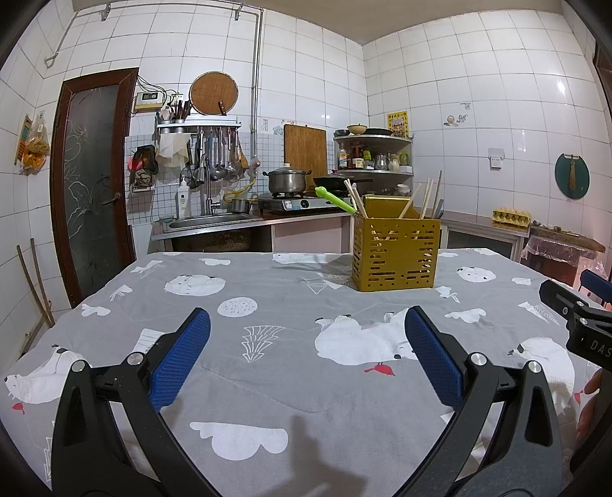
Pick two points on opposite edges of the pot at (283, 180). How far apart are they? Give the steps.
Actual size ≈ 16.7 cm
Edge pixels: (287, 167), (287, 193)
Size in pixels = 193 − 167 = 26 px
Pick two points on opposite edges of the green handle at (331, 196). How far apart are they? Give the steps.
Actual size ≈ 8.2 cm
Edge pixels: (315, 188), (355, 210)
Size in pixels = √((355 − 315)² + (210 − 188)²) = 46 px
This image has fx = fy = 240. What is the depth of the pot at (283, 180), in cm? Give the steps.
Distance from the camera = focal length × actual size ÷ size in pixels = 240 × 16.7 ÷ 26 = 154.2 cm
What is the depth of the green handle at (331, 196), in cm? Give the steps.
Distance from the camera = focal length × actual size ÷ size in pixels = 240 × 8.2 ÷ 46 = 42.8 cm
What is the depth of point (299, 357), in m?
0.239
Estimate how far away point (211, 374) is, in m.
0.202
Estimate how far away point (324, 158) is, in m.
2.020
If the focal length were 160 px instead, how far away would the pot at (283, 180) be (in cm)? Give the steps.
Distance from the camera = focal length × actual size ÷ size in pixels = 160 × 16.7 ÷ 26 = 102.8 cm
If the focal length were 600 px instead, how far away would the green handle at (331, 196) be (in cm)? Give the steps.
Distance from the camera = focal length × actual size ÷ size in pixels = 600 × 8.2 ÷ 46 = 107.0 cm
